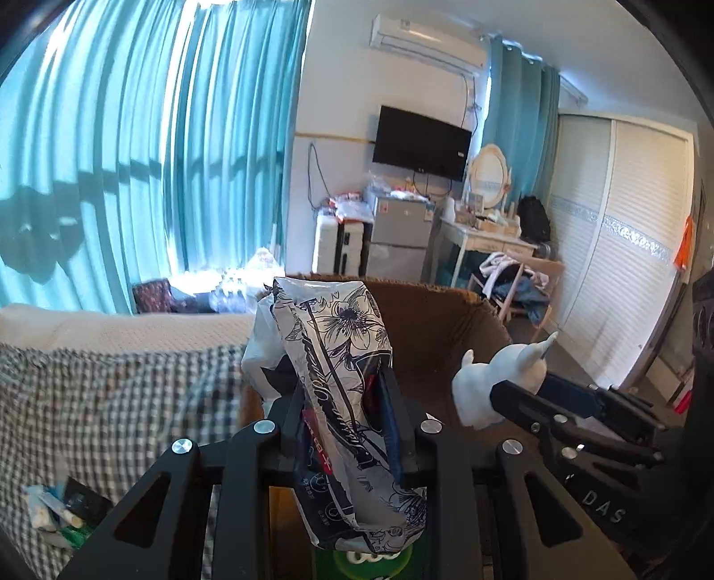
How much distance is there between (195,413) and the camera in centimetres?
27.7

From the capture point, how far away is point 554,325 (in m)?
1.910

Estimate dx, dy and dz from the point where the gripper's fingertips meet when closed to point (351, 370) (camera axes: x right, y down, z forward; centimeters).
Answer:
(0.3, -0.9, -2.1)

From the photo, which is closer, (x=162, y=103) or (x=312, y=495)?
(x=312, y=495)

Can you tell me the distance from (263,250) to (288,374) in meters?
1.553

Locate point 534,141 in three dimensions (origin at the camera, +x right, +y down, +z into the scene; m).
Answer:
(1.600, -1.398, 1.604)

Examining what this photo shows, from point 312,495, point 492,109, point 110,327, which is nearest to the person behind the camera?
point 312,495

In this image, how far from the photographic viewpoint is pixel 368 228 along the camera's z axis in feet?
5.282

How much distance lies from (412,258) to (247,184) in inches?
49.96

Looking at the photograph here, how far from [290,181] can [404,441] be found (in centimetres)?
194.0

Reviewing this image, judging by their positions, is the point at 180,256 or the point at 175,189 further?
the point at 180,256

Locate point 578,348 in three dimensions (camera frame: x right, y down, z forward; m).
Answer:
(1.906, 0.345, 1.643)

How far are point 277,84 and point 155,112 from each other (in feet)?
2.815

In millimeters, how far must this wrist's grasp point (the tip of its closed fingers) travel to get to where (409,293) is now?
160

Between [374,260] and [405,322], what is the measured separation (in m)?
1.442

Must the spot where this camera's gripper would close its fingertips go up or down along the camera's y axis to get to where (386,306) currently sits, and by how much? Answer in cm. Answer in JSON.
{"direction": "up", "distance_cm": 3.4}

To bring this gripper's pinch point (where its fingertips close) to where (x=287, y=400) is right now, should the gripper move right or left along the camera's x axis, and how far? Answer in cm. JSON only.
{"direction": "left", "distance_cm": 2.1}

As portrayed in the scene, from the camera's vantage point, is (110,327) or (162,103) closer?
(110,327)

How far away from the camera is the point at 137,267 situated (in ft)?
4.431

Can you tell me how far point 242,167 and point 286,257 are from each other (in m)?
0.757

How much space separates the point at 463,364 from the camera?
173mm

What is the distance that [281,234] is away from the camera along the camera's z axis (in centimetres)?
193.0

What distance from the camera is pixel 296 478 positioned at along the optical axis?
0.215 feet

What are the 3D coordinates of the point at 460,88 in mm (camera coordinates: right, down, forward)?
(859, -1628, 1442)

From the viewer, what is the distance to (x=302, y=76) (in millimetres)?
1355

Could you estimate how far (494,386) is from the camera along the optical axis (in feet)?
0.438

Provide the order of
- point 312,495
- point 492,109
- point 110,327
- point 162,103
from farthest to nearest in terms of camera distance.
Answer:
point 492,109, point 162,103, point 110,327, point 312,495
